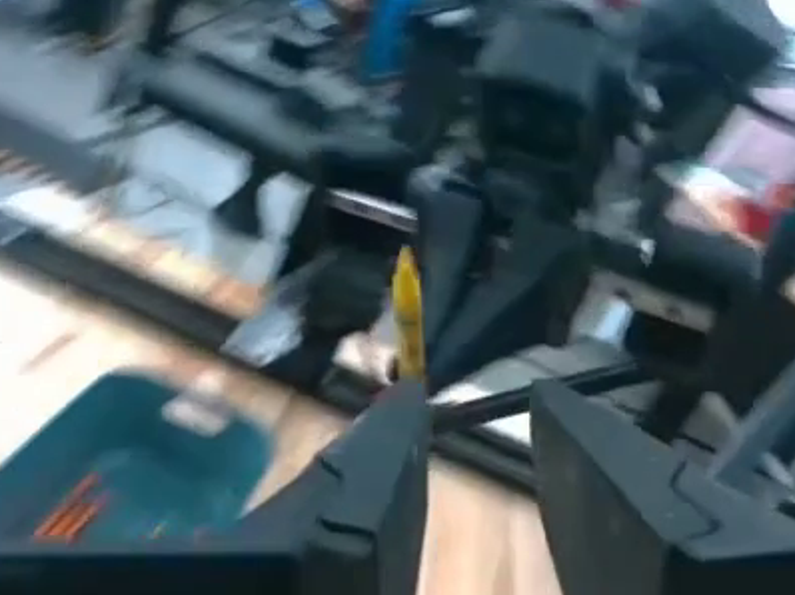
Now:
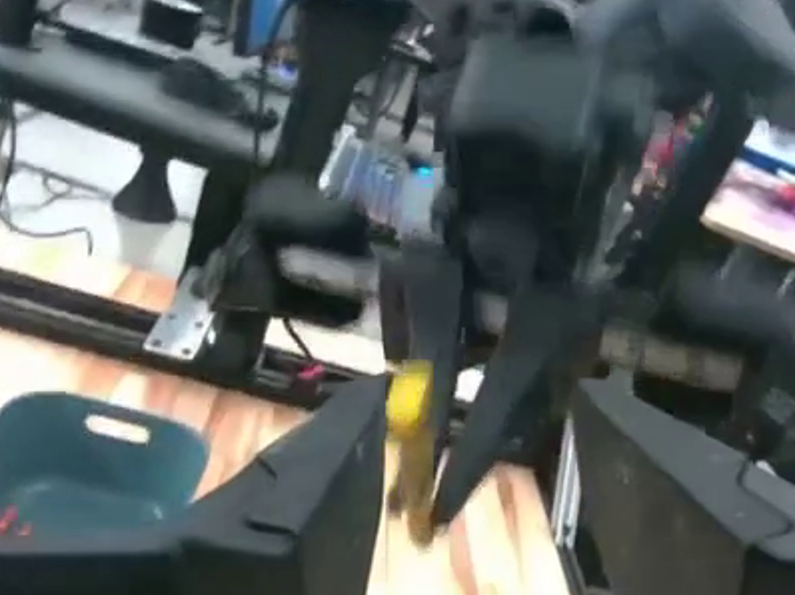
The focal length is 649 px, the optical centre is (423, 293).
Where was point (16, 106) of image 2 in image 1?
[143, 116]
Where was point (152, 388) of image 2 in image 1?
[231, 384]
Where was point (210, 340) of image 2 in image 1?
[285, 350]
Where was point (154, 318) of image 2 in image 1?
[238, 320]
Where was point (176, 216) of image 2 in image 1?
[265, 232]
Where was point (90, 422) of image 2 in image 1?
[172, 405]
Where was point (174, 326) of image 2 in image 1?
[254, 331]
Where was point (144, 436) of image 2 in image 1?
[219, 425]
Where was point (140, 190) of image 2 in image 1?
[238, 206]
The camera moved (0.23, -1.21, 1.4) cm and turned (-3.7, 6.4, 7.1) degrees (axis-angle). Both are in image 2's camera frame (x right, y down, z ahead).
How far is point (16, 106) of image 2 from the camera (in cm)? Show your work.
Match in image 1: (143, 116)
Lens distortion: small
Corrected for the turn = (143, 116) rotated by (3.7, -6.4, -7.1) degrees = (21, 102)
Parallax in x = 21 - 16 = 5 px, too small to triangulate
Estimated depth ≈ 94.2 cm
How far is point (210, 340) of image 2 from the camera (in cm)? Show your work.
Match in image 1: (285, 350)
Lens distortion: small
Corrected for the turn = (285, 350) rotated by (3.7, -6.4, -7.1) degrees = (214, 331)
Parallax in y = 331 - 340 = -9 px, too small to triangulate
Estimated depth ≈ 66.6 cm
